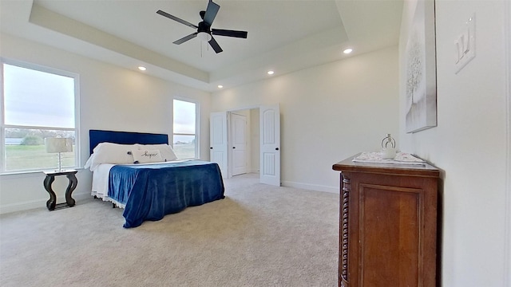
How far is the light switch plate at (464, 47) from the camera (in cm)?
72.3
